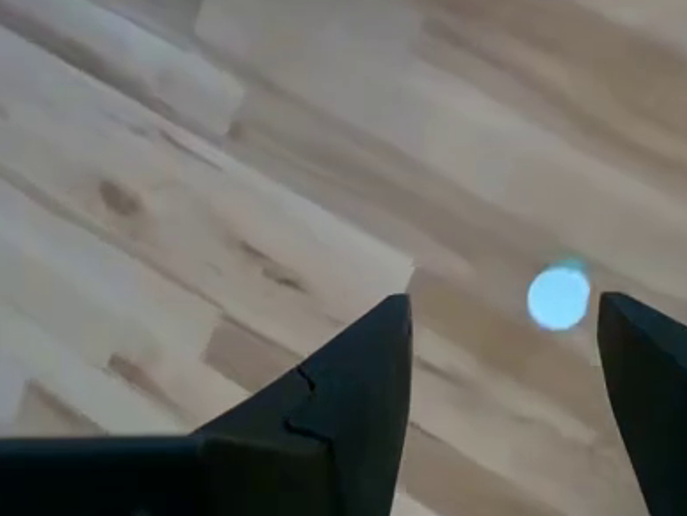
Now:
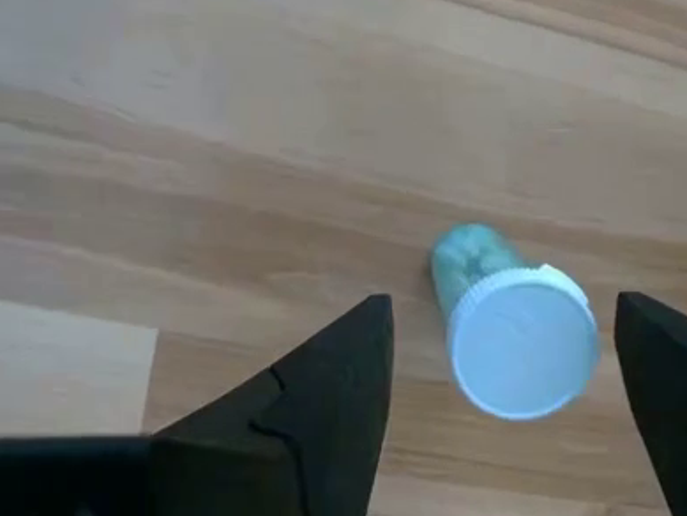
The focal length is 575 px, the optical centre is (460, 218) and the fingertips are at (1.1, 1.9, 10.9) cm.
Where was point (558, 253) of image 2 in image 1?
[608, 280]
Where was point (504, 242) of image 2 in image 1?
[585, 270]
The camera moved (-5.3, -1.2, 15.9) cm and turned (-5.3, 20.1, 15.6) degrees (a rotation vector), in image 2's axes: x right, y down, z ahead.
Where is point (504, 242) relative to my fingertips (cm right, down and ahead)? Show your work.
In image 1: (585, 270)
Lens distortion: small
Without the rotation = (585, 270) rotated by (5.3, -20.1, -15.6) degrees = (385, 209)
Parallax in x = 385 - 504 = -119 px
Pixels from centre = 385 - 460 = -75 px
Depth = (focal length * move right - pixels from centre * move ahead) / parallax = (575 * (-5.3) - (-75) * 15.9) / (-119) = (-3047.5 - (-1192.5)) / (-119) = -1855 / (-119) = 15.6 cm
Right of the camera = (x - centre x) * depth / focal length = (504 - 460) * 15.6 / 575 = 1.2 cm
Down from the camera = (y - centre y) * depth / focal length = (242 - 218) * 15.6 / 575 = 0.7 cm
From the fingertips = (right, down, depth) - fingertips = (1.2, 0.7, 15.6) - (1.1, 1.9, 10.9) = (0.1, -1.2, 4.7) cm
Between the fingers? no
